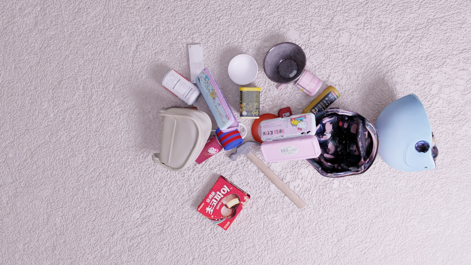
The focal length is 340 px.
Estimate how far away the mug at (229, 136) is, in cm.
119.7
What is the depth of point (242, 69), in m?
1.157
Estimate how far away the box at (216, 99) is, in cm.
113.5
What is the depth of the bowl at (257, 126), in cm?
121.0
